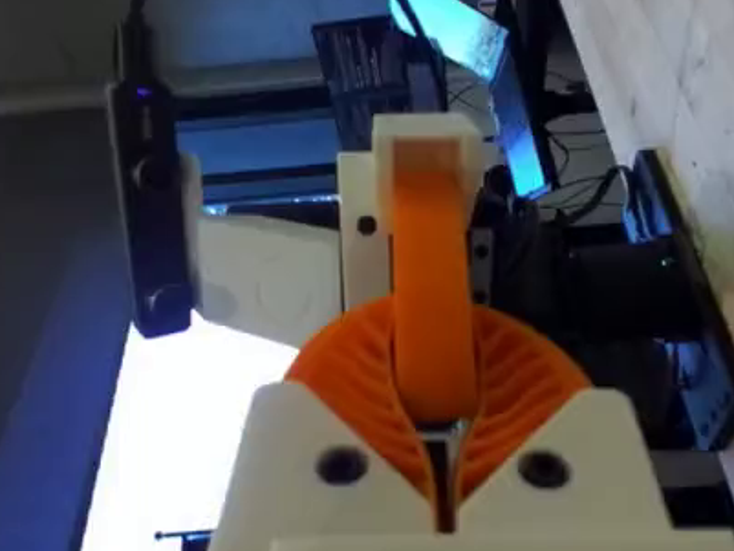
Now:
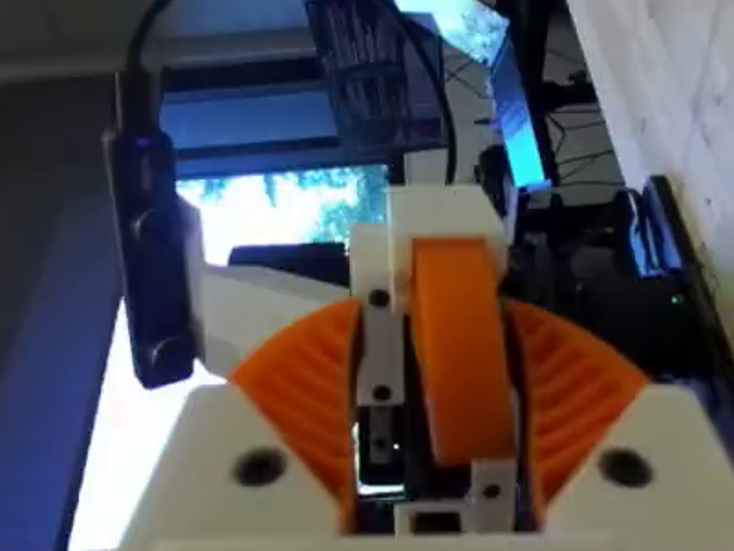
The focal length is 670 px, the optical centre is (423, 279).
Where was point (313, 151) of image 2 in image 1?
[318, 177]
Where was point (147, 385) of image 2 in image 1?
[146, 335]
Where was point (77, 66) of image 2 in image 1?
[90, 96]
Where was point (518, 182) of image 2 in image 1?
[521, 192]
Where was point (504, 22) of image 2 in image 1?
[502, 32]
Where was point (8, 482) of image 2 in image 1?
[14, 505]
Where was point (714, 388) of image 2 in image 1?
[704, 345]
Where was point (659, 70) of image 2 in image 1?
[646, 47]
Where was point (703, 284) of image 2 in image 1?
[692, 247]
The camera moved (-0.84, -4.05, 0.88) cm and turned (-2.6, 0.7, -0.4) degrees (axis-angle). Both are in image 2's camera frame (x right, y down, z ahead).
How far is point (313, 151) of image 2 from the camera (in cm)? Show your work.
In image 1: (318, 177)
Lens distortion: small
Corrected for the turn = (318, 177) rotated by (2.6, -0.7, 0.4) degrees = (310, 145)
Parallax in y = 145 − 151 = -6 px, too small to triangulate
Estimated depth ≈ 368.3 cm
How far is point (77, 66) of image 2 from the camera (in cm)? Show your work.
In image 1: (90, 96)
Lens distortion: small
Corrected for the turn = (90, 96) rotated by (2.6, -0.7, 0.4) degrees = (76, 59)
Parallax in y = 59 − 66 = -7 px, too small to triangulate
Estimated depth ≈ 372.0 cm
